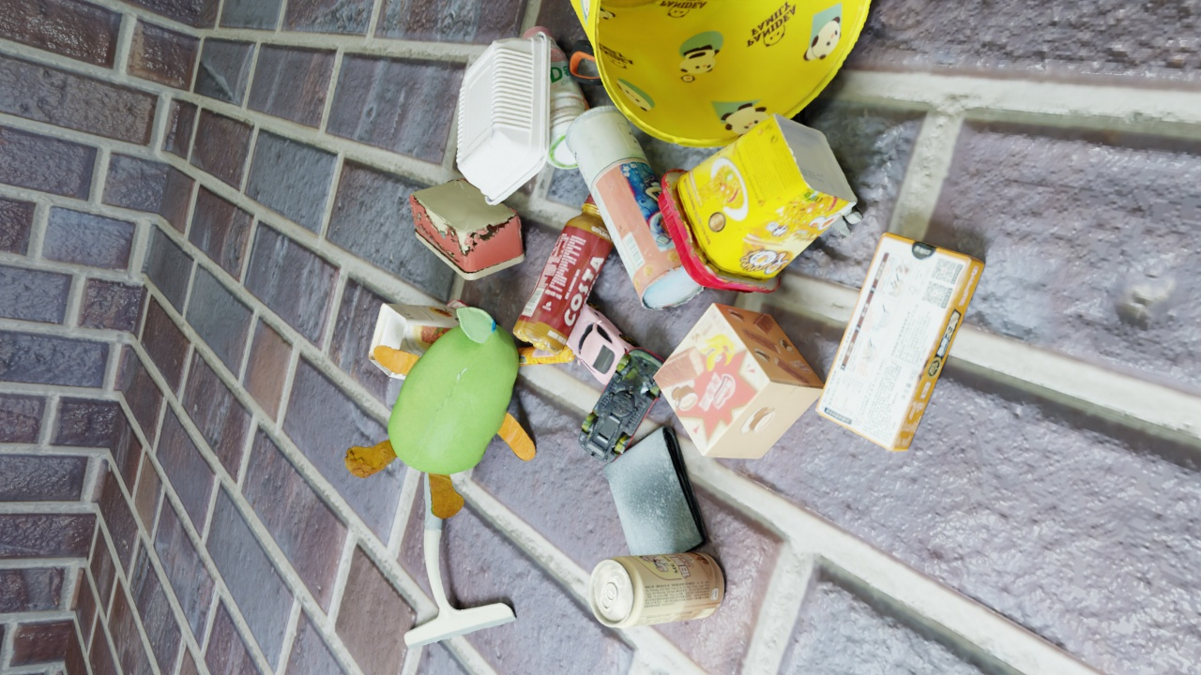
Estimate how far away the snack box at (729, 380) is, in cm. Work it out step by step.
Edge pixels: (783, 331), (687, 432)
Actual span ≈ 12.0 cm
Span in the image = √((783 - 687)² + (432 - 331)²) = 139 px
Focal length ≈ 860 px
Depth = focal length · actual span / span in the image = 860 · 12.0 / 139 = 74.2 cm
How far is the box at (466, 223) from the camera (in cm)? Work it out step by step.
Edge pixels: (414, 229), (521, 229)
Actual span ≈ 13.3 cm
Span in the image = 521 - 414 = 107 px
Depth = focal length · actual span / span in the image = 860 · 13.3 / 107 = 106.9 cm
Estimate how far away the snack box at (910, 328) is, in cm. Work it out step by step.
Edge pixels: (934, 245), (860, 435)
Actual span ≈ 15.5 cm
Span in the image = √((934 - 860)² + (435 - 245)²) = 204 px
Depth = focal length · actual span / span in the image = 860 · 15.5 / 204 = 65.3 cm
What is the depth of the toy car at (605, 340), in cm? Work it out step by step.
Edge pixels: (583, 305), (631, 350)
Actual span ≈ 7.0 cm
Span in the image = √((631 - 583)² + (350 - 305)²) = 66 px
Depth = focal length · actual span / span in the image = 860 · 7.0 / 66 = 91.2 cm
